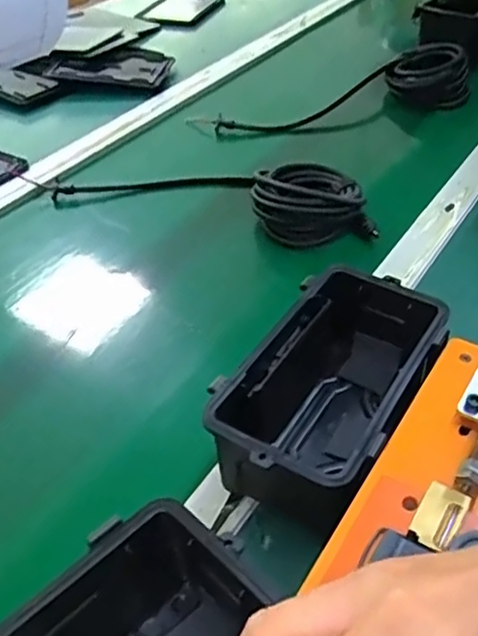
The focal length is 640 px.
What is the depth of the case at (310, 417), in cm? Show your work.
Opposite edges: (385, 279), (253, 499)
Real size ≈ 17.8 cm
Apparent size = √((385 - 253)² + (499 - 279)²) = 257 px
Depth = focal length × real size / apparent size = 640 × 17.8 / 257 = 44.3 cm
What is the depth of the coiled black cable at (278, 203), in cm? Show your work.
Opposite edges: (54, 203), (365, 203)
Real size ≈ 33.6 cm
Apparent size = 365 - 54 = 311 px
Depth = focal length × real size / apparent size = 640 × 33.6 / 311 = 69.1 cm
